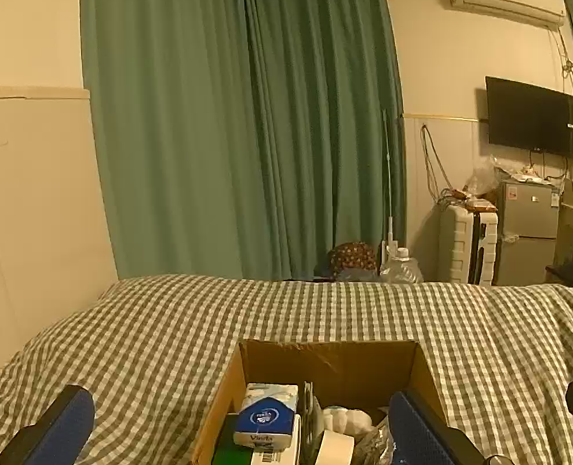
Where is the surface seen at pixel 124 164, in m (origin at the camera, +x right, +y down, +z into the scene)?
(-0.431, -0.198, 0.894)

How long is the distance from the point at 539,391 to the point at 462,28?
2255mm

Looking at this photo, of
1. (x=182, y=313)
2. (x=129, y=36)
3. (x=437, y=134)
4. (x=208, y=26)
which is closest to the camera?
(x=182, y=313)

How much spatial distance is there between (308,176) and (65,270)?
5.892ft

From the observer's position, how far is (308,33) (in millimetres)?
2066

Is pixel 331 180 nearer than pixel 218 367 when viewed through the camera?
No

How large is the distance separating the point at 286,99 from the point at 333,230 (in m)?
0.902

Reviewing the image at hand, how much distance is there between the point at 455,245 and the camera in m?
1.715

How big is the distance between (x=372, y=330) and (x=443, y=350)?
4.77 inches

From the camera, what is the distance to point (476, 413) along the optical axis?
0.360 meters

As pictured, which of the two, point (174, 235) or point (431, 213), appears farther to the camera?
point (431, 213)

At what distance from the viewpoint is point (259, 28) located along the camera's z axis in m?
2.056

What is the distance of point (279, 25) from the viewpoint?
81.22 inches

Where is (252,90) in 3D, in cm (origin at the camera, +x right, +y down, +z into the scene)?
(-18.8, -90.3, 213.4)

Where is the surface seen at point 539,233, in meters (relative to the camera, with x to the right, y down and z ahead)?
(1.414, -0.060, 1.628)

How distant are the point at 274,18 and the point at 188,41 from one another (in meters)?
1.105

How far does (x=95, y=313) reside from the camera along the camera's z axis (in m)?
0.535

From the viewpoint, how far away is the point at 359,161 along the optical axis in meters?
2.252

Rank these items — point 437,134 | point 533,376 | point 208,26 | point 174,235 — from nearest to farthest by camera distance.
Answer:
point 533,376 → point 174,235 → point 208,26 → point 437,134

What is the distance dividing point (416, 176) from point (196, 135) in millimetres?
1395

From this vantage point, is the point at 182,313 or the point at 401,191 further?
the point at 401,191

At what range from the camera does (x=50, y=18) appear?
543 mm

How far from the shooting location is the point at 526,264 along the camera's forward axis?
167.2 cm
